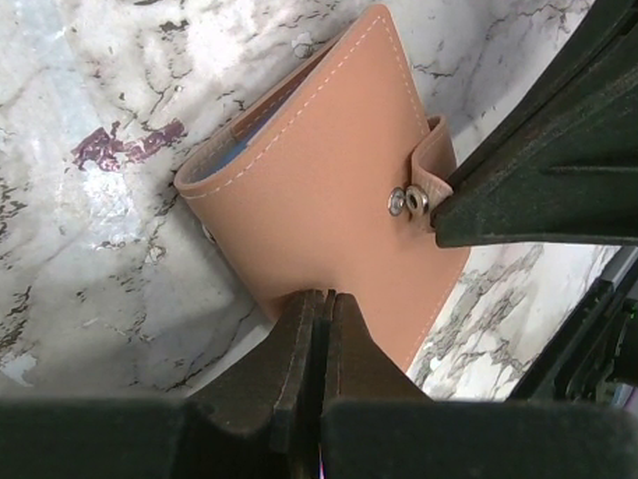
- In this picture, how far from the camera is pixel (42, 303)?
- Somewhere near 11.3 cm.
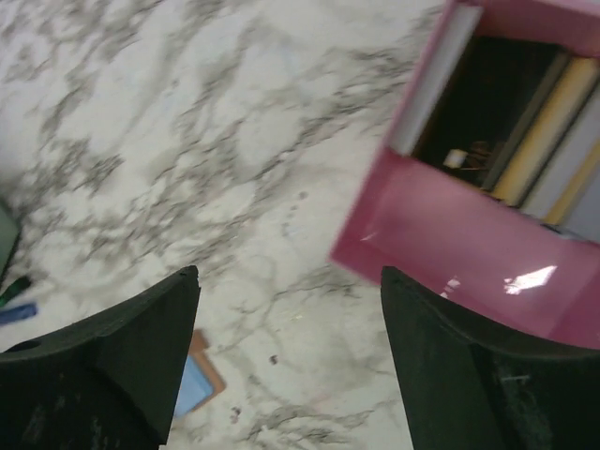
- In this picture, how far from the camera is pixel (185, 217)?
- Somewhere near 36.0 cm.
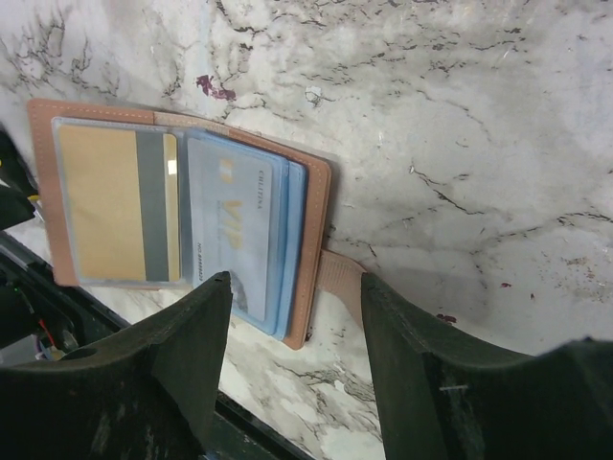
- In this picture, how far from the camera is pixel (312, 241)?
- Somewhere near 16.8 cm.
